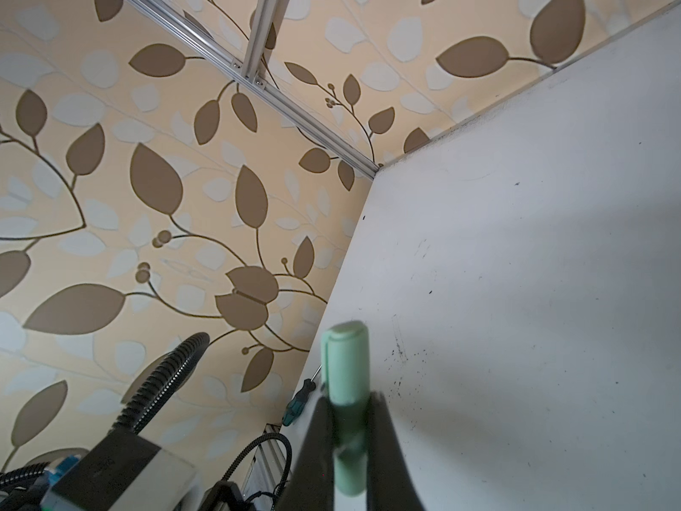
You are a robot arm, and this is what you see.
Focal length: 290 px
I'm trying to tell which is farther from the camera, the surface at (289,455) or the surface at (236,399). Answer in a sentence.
Of the surface at (289,455) and the surface at (236,399), the more distant from the viewpoint is the surface at (236,399).

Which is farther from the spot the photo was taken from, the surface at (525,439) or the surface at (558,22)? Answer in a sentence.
Comparing how far the surface at (525,439) and the surface at (558,22) are from the camera, the farther is the surface at (558,22).

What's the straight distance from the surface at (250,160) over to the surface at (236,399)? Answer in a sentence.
The 3D distance between the surface at (250,160) and the surface at (236,399) comes to 57.0 centimetres.

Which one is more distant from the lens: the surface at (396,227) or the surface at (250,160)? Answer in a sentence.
Comparing the surface at (250,160) and the surface at (396,227), the more distant object is the surface at (250,160).

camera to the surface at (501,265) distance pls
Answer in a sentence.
Relative to the camera, the surface at (501,265) sits at a depth of 35.8 centimetres.

